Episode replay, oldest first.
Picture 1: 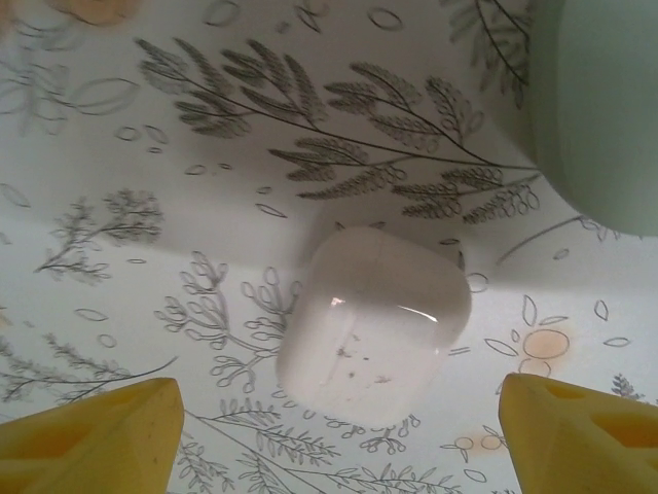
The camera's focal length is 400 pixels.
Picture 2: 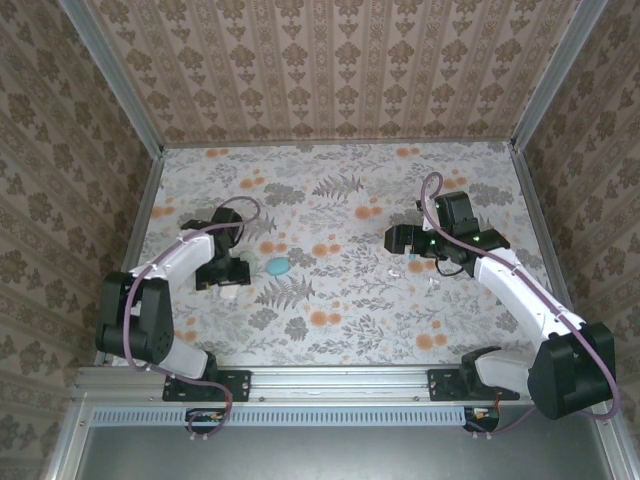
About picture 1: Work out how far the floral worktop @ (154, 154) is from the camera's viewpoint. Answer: 0.114 metres
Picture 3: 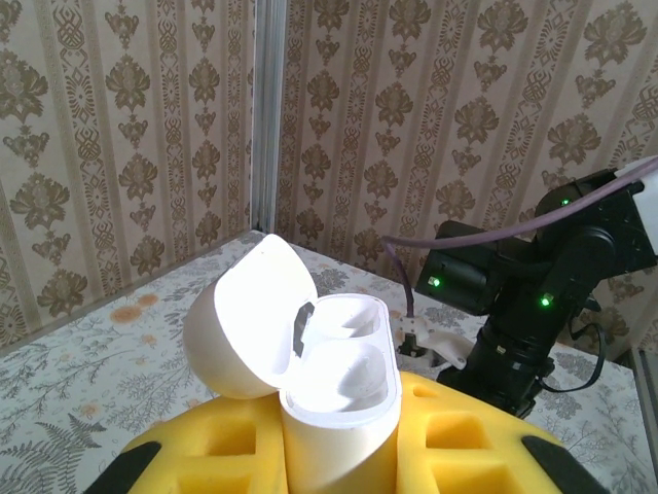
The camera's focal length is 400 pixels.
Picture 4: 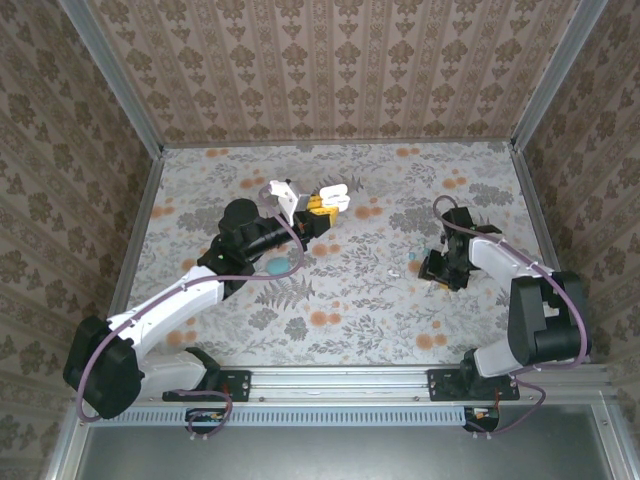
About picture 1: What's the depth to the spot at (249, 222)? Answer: 0.118 metres
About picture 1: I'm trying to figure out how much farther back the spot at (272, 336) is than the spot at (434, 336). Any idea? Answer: 0.032 metres
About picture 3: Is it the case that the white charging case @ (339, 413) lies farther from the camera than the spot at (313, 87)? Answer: no
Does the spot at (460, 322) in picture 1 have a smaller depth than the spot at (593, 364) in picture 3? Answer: yes
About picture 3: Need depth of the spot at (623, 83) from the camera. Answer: 0.528 metres
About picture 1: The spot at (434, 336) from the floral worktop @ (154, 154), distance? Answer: 0.092 metres
